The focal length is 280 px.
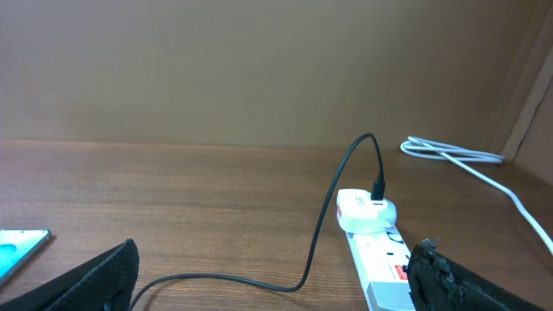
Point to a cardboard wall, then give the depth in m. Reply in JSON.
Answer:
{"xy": [258, 69], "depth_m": 0.572}

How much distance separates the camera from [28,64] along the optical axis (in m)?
0.557

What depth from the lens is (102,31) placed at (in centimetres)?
53.4

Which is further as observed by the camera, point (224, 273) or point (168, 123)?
point (168, 123)

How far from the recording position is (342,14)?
1.737ft

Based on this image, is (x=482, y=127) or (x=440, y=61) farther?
(x=482, y=127)

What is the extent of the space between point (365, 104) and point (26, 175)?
66.2 centimetres

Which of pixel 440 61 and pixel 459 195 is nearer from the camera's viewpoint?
pixel 459 195

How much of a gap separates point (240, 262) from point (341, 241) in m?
0.136

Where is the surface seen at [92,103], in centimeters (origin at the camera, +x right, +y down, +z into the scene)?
(-38.9, -11.0, 59.5)

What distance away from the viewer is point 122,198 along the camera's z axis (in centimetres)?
44.0

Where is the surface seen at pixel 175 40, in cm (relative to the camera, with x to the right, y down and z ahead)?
(-19.1, -22.3, 54.4)

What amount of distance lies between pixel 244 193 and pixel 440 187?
1.169 feet

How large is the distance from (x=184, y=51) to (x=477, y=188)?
614mm

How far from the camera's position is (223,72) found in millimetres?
572

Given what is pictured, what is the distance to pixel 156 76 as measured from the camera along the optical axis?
57.3 centimetres

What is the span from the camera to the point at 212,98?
595mm

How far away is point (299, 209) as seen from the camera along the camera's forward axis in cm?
43.1

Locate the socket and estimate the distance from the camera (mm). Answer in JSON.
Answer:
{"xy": [384, 255], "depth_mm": 317}

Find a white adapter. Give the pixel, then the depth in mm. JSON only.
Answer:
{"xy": [365, 210], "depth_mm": 344}
